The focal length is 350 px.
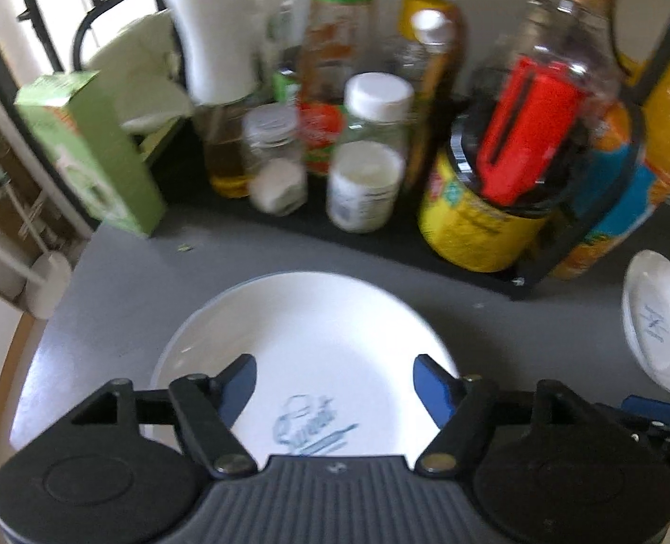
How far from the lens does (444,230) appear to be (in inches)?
10.66

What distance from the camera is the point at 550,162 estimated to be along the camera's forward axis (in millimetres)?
199

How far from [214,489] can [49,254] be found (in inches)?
56.94

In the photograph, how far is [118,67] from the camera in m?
0.25

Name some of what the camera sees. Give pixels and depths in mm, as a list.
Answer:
- black rack [388,246]: 303 mm
- large plate [308,340]: 270 mm

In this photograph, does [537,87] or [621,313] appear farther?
[621,313]

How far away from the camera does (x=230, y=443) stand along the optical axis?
0.214ft

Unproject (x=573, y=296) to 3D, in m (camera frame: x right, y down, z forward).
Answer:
(0.254, 0.025, 0.312)

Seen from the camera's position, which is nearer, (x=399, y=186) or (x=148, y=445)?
(x=148, y=445)

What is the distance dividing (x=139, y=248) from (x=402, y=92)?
279mm

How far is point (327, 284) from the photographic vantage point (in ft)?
0.86

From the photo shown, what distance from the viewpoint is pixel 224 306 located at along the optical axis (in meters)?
0.25

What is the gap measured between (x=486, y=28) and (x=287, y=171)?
24.1cm

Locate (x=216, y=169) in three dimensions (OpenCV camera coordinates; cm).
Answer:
(-10.9, -9.5, 30.3)

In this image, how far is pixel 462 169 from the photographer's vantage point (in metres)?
0.23

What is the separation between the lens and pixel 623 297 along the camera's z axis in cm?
31.5

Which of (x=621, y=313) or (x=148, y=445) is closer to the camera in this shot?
(x=148, y=445)

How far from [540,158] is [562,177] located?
0.150 feet
